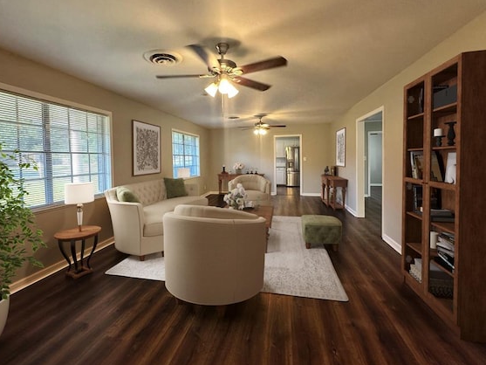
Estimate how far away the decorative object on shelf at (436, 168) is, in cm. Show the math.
Endpoints: (436, 151), (437, 181)
True size ≈ 27.4 cm
Apparent size = √((437 - 436)² + (181 - 151)²) = 30 px
Focal length ≈ 230 px
Distance from the camera = focal length · true size / apparent size = 230 · 27.4 / 30 = 210.1 cm
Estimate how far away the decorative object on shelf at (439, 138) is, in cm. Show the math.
Endpoints: (437, 127), (440, 146)
True size ≈ 16.1 cm
Apparent size = √((440 - 437)² + (146 - 127)²) = 19 px
Distance from the camera = focal length · true size / apparent size = 230 · 16.1 / 19 = 194.9 cm
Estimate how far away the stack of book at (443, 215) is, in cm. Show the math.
Endpoints: (430, 215), (454, 216)
True size ≈ 20.4 cm
Apparent size = √((454 - 430)² + (216 - 215)²) = 24 px
Distance from the camera = focal length · true size / apparent size = 230 · 20.4 / 24 = 195.5 cm
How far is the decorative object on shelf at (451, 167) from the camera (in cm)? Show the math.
Endpoints: (450, 152), (450, 183)
True size ≈ 26.2 cm
Apparent size = 183 - 152 = 31 px
Distance from the camera = focal length · true size / apparent size = 230 · 26.2 / 31 = 194.4 cm
